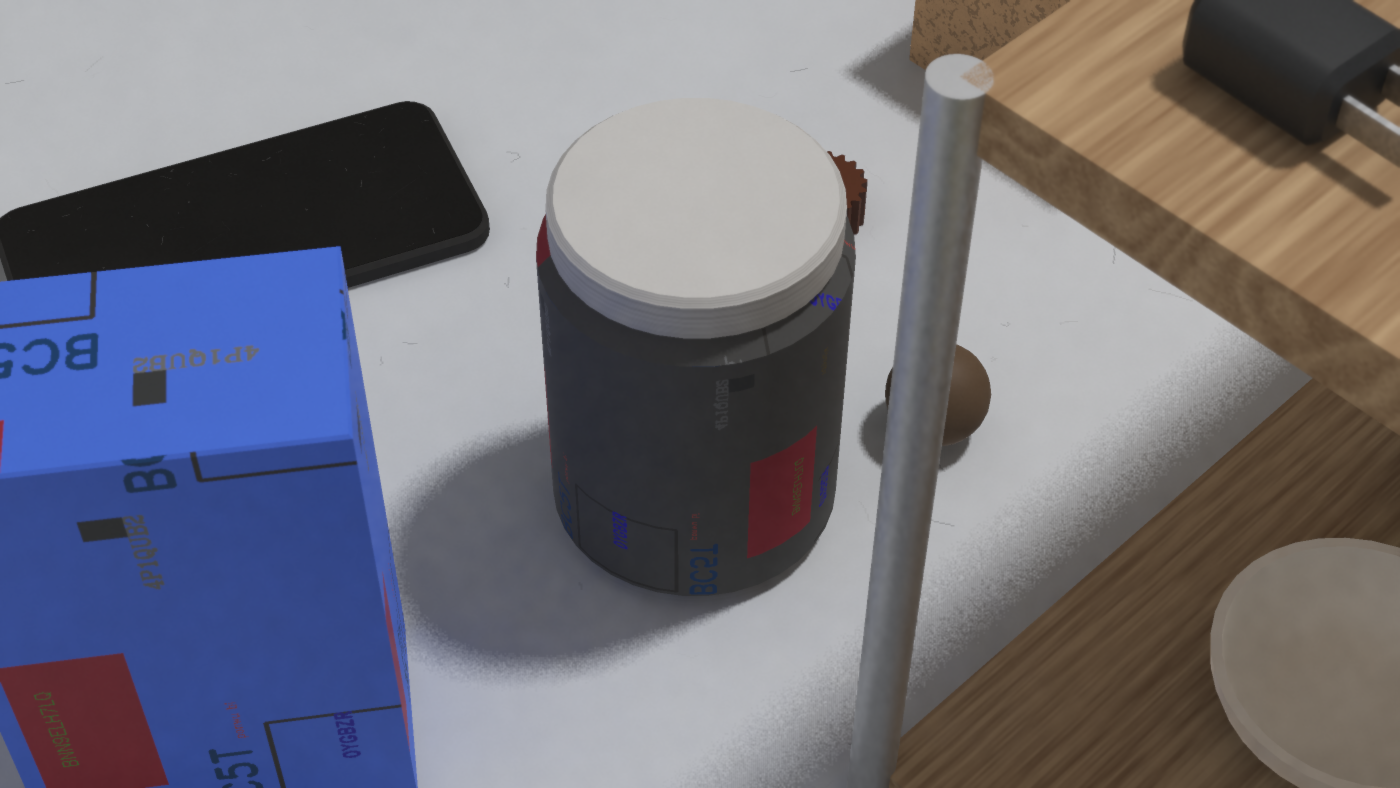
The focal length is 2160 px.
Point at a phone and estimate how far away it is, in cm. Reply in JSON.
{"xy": [269, 204], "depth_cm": 72.9}
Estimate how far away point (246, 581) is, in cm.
50.3
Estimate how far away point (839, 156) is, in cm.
73.5
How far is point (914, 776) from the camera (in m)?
0.578
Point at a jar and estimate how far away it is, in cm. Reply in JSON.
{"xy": [695, 342], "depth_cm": 55.1}
